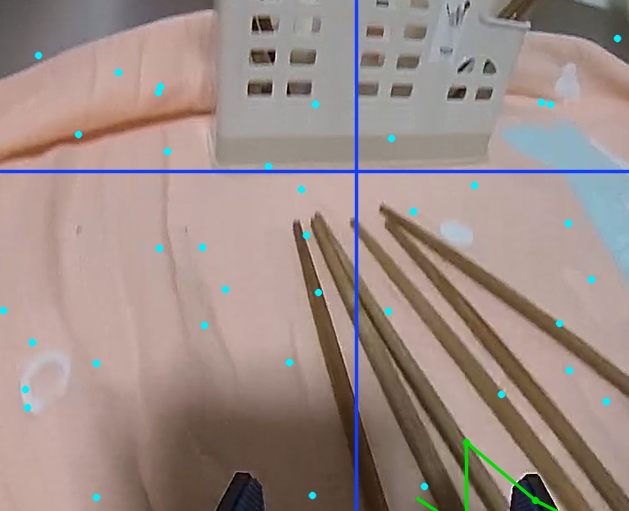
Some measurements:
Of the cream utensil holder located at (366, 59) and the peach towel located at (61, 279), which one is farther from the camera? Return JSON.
{"answer": "cream utensil holder"}
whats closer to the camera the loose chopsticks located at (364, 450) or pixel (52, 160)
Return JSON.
{"answer": "loose chopsticks located at (364, 450)"}
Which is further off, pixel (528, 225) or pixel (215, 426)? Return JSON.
{"answer": "pixel (528, 225)"}
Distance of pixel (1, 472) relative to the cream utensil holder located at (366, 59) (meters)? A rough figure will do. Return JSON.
{"answer_m": 0.27}
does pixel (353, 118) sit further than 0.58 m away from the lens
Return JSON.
{"answer": false}
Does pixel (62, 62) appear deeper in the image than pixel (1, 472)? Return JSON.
{"answer": true}
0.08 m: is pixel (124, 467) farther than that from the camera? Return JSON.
{"answer": true}
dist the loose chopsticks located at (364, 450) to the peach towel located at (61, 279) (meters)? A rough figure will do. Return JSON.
{"answer_m": 0.16}
